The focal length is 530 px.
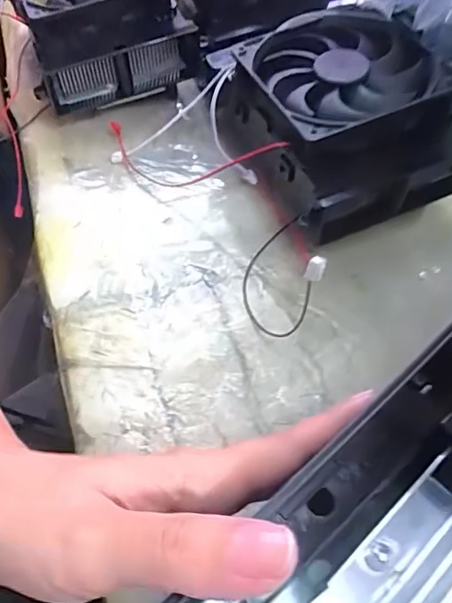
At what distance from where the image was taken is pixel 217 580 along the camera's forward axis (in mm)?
131

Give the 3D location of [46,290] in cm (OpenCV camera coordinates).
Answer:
(-12.5, -0.8, 35.9)

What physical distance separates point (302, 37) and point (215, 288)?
7.93 inches

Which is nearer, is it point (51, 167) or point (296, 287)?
point (296, 287)

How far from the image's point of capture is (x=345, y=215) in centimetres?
38.9

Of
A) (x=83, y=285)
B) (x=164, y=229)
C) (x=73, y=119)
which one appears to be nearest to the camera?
(x=83, y=285)

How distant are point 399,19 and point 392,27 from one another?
0.049 ft

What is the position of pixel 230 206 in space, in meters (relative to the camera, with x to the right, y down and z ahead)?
(0.003, -0.074, 0.420)

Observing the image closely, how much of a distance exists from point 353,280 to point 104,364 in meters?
0.181

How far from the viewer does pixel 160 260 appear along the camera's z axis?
0.381 metres

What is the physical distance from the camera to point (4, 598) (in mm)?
270

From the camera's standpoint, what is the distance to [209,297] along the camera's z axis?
367mm

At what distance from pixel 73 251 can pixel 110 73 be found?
6.76 inches

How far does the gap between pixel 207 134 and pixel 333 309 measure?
20.8 centimetres

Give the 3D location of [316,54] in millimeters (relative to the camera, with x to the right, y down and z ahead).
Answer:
(64, -177, 397)

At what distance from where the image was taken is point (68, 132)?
45.3 centimetres

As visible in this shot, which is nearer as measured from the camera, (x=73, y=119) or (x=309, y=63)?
(x=309, y=63)

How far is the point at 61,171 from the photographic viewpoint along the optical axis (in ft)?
1.412

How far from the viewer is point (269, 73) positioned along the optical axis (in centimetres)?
39.4

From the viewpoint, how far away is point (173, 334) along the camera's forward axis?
0.345 meters

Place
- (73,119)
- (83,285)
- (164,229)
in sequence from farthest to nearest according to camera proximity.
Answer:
(73,119) → (164,229) → (83,285)

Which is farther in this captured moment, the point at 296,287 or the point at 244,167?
the point at 244,167

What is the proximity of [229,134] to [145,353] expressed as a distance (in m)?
0.242
